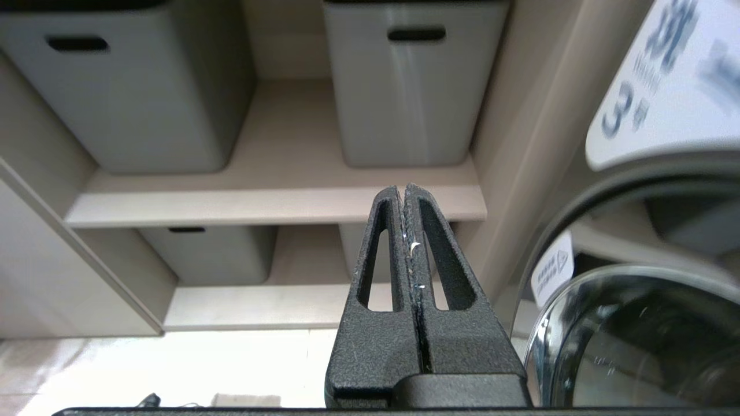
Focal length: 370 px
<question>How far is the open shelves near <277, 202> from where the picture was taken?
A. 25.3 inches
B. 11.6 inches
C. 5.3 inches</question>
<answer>A</answer>
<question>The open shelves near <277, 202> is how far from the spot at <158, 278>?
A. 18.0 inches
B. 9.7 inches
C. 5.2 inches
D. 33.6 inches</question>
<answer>A</answer>
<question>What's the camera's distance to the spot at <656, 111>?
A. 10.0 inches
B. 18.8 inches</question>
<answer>A</answer>
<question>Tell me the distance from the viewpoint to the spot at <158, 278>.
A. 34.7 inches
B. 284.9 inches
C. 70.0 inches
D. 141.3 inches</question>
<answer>A</answer>
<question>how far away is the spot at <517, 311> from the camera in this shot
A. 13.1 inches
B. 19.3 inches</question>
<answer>B</answer>
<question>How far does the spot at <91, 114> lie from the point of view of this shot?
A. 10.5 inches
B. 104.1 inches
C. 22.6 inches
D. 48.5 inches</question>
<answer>C</answer>
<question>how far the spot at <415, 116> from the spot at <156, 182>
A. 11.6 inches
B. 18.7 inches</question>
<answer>B</answer>
